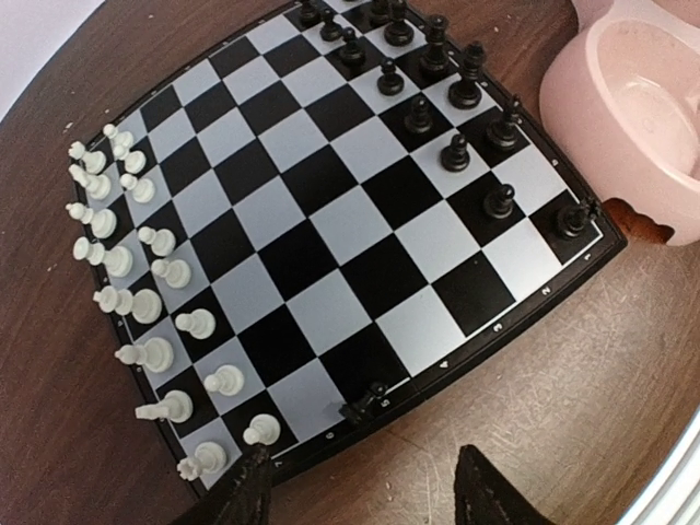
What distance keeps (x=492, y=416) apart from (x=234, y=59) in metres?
0.28

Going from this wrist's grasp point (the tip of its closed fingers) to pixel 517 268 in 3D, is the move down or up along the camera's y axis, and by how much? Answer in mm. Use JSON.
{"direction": "up", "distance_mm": 55}

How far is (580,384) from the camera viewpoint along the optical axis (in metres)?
0.17

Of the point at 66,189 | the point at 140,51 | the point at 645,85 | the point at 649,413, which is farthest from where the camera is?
the point at 140,51

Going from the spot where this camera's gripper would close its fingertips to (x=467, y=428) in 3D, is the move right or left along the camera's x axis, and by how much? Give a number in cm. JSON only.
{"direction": "right", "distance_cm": 5.4}

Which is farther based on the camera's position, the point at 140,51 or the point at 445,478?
the point at 140,51

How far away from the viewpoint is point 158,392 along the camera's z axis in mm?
179

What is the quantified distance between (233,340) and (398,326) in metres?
0.08

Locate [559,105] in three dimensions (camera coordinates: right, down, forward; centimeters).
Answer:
(11.8, -9.9, 18.2)

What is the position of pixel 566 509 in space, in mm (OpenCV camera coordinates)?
(116, 134, 157)

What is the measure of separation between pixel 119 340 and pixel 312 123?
17.4 centimetres

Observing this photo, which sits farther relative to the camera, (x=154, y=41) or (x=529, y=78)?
(x=154, y=41)

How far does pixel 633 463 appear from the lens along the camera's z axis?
15.6 centimetres

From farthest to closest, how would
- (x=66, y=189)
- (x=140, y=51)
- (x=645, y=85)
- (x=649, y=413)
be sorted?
1. (x=140, y=51)
2. (x=66, y=189)
3. (x=645, y=85)
4. (x=649, y=413)

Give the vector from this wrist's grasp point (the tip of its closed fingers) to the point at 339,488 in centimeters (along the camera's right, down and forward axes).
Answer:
(-1.2, 6.3, 8.2)

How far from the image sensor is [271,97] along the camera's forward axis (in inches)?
8.14

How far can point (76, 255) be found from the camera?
0.526ft

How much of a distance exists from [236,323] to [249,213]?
0.194 ft

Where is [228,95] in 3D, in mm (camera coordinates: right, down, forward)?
(-87, -116, 212)

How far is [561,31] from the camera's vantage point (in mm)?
215

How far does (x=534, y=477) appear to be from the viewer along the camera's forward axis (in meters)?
0.16

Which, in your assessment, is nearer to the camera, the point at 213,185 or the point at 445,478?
the point at 445,478

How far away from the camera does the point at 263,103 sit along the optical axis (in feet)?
0.68

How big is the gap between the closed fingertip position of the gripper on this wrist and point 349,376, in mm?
78

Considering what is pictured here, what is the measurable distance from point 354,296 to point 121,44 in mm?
354

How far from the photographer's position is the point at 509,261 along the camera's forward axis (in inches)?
6.79

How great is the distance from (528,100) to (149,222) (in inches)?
9.99
